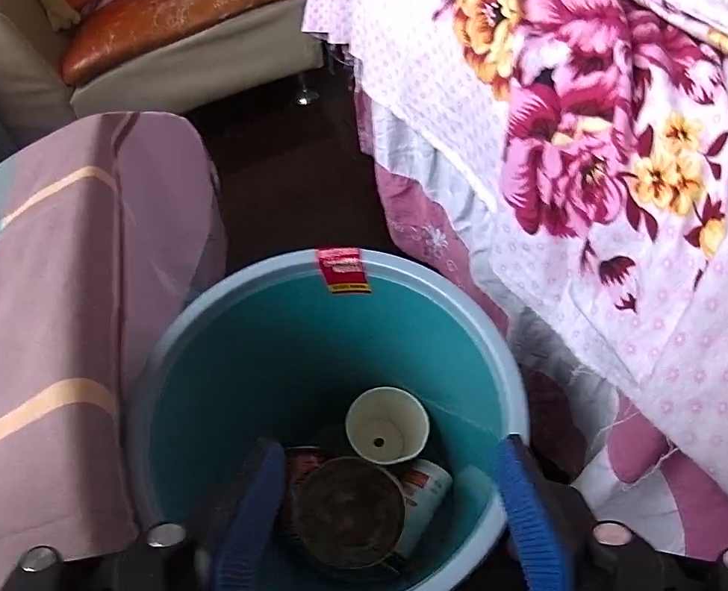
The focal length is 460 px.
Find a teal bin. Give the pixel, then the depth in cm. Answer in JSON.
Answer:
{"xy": [322, 329], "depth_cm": 35.3}

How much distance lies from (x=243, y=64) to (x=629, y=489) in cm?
114.0

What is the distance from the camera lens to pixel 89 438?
7.88 inches

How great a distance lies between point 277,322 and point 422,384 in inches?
5.18

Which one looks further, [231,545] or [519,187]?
[519,187]

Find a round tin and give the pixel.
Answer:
(345,512)

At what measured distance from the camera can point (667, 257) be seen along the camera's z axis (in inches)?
7.07

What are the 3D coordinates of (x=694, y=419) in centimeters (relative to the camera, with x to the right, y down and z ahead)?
(14.0, 5.0, 15.3)

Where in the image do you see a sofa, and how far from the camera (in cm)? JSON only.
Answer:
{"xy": [158, 30], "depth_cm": 86.3}

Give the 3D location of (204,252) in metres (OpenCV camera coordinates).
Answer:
(-0.183, -0.051, 0.504)

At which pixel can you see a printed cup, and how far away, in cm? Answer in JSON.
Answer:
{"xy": [424, 493], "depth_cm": 38.8}

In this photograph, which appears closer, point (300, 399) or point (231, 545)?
point (231, 545)

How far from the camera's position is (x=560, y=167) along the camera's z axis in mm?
243

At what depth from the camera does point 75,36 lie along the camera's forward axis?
0.94 m

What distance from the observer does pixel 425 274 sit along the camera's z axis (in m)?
0.29

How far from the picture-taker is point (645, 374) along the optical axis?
0.19m

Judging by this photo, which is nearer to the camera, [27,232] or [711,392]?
[711,392]

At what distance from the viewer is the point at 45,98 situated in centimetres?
84.9

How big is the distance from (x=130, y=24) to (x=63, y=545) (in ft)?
3.70

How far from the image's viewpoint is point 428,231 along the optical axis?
22.45 inches

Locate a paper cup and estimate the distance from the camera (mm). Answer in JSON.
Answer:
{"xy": [386, 426], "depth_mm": 407}

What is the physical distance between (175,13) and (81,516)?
3.569 feet
